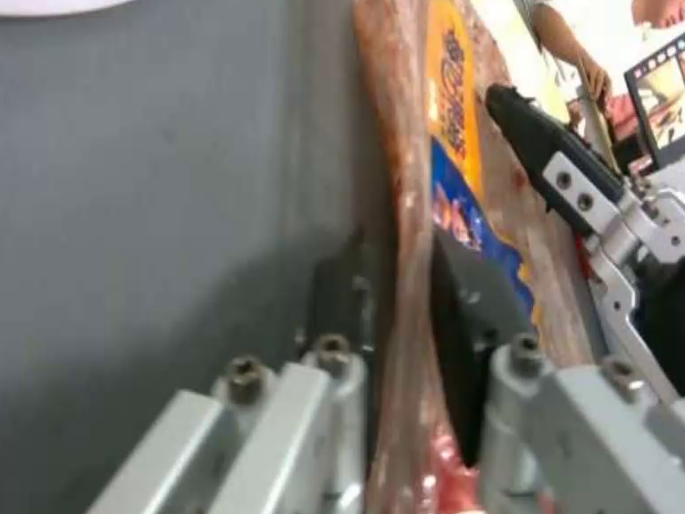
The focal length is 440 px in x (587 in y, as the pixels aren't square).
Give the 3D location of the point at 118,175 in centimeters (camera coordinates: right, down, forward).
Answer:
(-4.8, -1.3, 9.6)

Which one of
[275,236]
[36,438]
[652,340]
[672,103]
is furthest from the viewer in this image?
[672,103]

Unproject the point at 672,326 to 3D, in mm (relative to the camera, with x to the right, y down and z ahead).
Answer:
(123, 19, 157)

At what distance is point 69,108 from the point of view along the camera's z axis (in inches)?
3.64

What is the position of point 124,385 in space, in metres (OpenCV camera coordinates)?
(-0.042, 0.019, 0.085)

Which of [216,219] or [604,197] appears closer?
[216,219]

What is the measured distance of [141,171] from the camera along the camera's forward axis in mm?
100

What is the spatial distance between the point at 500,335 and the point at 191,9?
0.351 ft

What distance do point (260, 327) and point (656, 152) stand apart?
1485 millimetres

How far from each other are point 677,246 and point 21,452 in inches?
7.77

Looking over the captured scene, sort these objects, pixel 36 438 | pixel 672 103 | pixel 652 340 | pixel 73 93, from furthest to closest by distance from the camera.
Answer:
pixel 672 103 > pixel 652 340 > pixel 73 93 > pixel 36 438

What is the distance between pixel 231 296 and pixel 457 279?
0.184ft

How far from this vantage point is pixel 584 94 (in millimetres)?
1448

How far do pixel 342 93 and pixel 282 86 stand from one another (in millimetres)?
34

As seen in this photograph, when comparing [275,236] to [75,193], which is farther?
[275,236]

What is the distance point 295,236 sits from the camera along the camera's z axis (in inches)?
5.15

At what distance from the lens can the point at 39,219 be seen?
0.082m

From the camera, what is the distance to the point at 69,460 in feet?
0.245

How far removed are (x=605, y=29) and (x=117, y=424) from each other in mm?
2188

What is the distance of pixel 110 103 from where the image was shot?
0.099 meters

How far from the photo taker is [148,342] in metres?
0.090

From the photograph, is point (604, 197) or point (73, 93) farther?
point (604, 197)

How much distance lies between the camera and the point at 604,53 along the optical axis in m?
1.816
